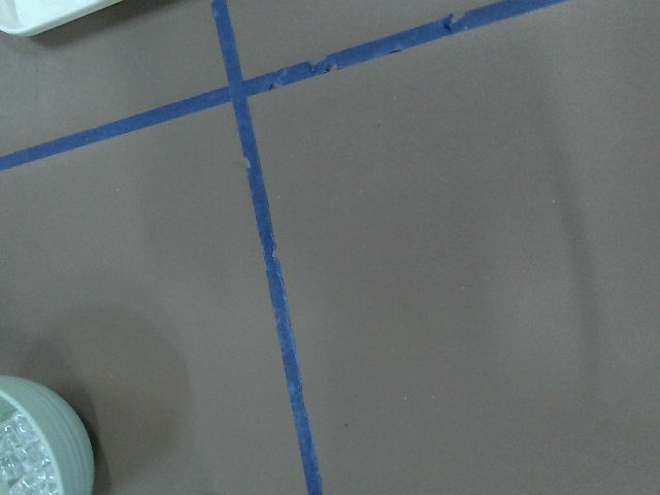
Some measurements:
* **depth to the point at <283, 347>:** 11.7 inches.
* **the point at <198, 239> z-depth:** 12.1 inches.
* **the point at <495, 417> depth:** 10.5 inches.
* **the point at <611, 169> or the point at <54, 88> farther away:** The point at <54, 88>.
* **the point at <358, 279> depth estimate:** 11.2 inches.
* **depth of the point at <574, 170>:** 9.9 inches.
* **3D distance between the point at <574, 170> and the point at <198, 239>:** 8.8 inches.
